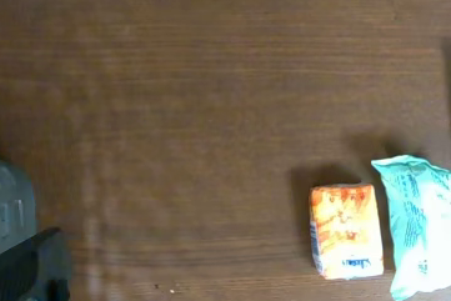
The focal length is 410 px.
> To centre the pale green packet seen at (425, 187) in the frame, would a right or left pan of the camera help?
right
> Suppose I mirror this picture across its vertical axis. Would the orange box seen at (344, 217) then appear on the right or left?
left
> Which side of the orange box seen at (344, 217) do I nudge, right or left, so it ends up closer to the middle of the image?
right
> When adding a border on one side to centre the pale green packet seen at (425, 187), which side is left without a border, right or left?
left
